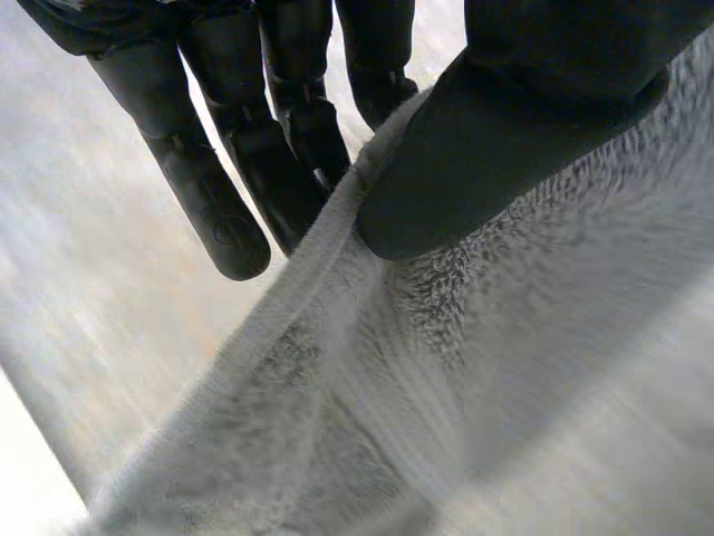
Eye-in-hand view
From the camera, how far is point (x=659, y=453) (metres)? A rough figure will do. 0.51 metres.
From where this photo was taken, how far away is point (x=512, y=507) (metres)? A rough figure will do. 0.50 metres.
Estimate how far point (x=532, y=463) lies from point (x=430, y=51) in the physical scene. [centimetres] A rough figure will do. 64 centimetres.
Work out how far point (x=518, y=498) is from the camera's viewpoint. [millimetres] 503 millimetres.
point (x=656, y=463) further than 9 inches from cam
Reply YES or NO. YES.
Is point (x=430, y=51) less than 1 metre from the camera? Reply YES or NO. YES.
